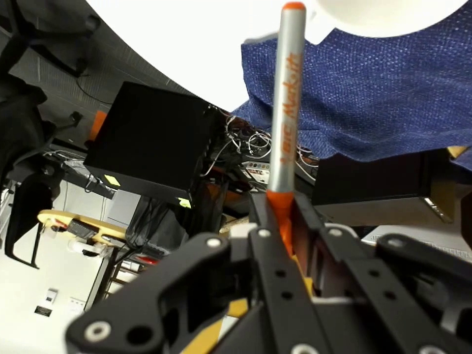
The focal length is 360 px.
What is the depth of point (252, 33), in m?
0.378
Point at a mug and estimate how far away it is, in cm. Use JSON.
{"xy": [391, 15], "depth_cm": 22.8}
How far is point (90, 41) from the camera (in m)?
1.723
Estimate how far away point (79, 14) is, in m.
1.558
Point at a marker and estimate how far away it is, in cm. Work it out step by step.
Location: (288, 99)
Opposite edges: (272, 127), (297, 129)
Size in pixels = √((297 − 272)² + (129 − 127)²) = 25 px
True size ≈ 1.1 cm
Distance from the camera = focal length × true size / size in pixels = 360 × 1.1 / 25 = 15.8 cm
